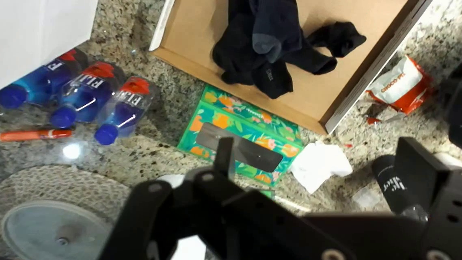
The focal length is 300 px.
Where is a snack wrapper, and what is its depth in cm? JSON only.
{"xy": [401, 85], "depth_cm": 59.8}
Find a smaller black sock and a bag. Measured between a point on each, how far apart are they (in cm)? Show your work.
Smaller black sock: at (340, 41), depth ~ 53.8 cm
Bag: at (44, 18), depth ~ 40.4 cm
Offset across the image ~ 43.7 cm
Depth offset = 53.8 - 40.4 = 13.4 cm
Total distance = sqrt(offset across the image**2 + depth offset**2) = sqrt(43.7**2 + 13.4**2) = 45.7 cm
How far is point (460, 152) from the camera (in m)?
0.727
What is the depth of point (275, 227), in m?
0.082
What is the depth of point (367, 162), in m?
0.738
